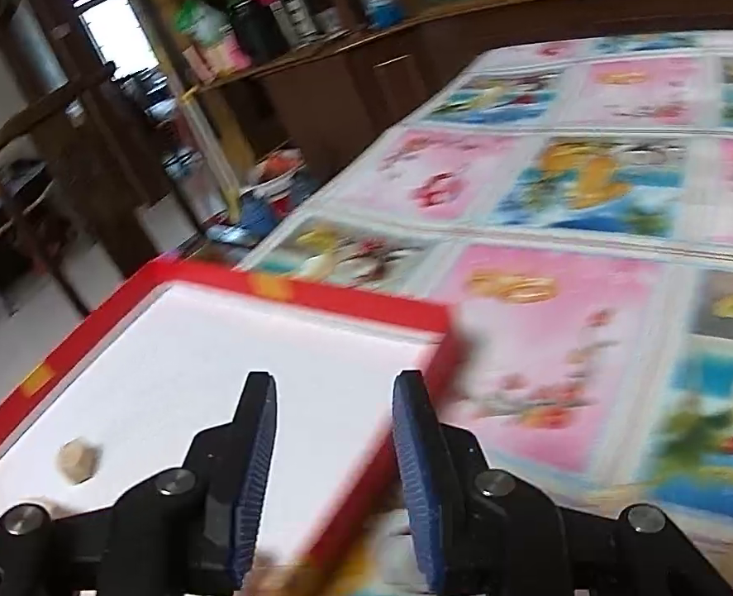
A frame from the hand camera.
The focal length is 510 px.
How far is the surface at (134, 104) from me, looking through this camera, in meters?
3.303 metres
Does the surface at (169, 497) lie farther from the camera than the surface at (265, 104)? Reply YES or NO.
NO
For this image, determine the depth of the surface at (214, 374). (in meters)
0.283 metres
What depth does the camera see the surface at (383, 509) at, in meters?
0.191 metres
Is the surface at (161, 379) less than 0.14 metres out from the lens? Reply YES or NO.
NO
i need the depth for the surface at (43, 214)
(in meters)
3.434 metres
